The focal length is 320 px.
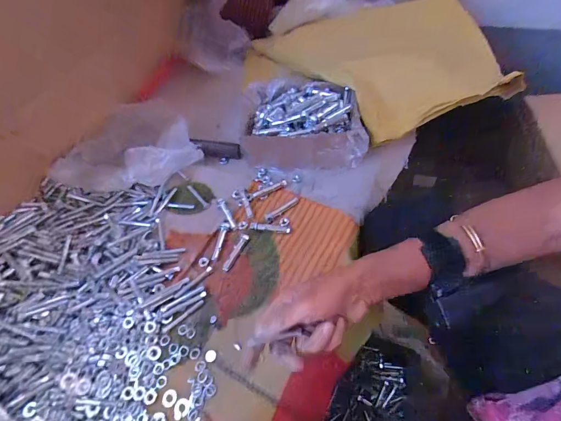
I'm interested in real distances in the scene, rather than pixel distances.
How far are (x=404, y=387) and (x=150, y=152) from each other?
1.959ft

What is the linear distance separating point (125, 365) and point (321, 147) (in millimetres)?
379

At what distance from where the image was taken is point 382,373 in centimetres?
60.1

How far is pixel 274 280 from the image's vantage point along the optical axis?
41.4 centimetres

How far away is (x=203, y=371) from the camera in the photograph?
0.357 meters

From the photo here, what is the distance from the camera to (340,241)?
16.94 inches

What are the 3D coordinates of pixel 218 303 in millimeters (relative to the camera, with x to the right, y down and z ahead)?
(-77, 116, 399)

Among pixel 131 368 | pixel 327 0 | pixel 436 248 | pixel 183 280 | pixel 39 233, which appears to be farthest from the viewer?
pixel 327 0

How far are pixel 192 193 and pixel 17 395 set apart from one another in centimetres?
31.3

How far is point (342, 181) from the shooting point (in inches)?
19.41

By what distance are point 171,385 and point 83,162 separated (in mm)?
383

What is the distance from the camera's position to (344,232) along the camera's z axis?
0.434 m

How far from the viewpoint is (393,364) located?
1.989 ft

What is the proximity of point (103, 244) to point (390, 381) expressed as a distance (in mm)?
549

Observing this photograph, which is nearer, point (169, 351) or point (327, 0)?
point (169, 351)

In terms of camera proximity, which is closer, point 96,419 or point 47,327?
point 96,419

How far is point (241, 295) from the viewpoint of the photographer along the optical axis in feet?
1.323

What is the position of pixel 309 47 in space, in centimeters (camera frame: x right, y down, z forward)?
(6.5, -36.2, 70.4)

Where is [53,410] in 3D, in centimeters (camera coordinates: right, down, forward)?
(-24.4, 21.5, 34.0)

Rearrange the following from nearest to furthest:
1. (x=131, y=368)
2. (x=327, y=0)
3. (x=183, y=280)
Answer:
(x=131, y=368)
(x=183, y=280)
(x=327, y=0)

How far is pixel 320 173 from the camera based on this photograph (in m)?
0.494

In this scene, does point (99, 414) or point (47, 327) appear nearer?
point (99, 414)
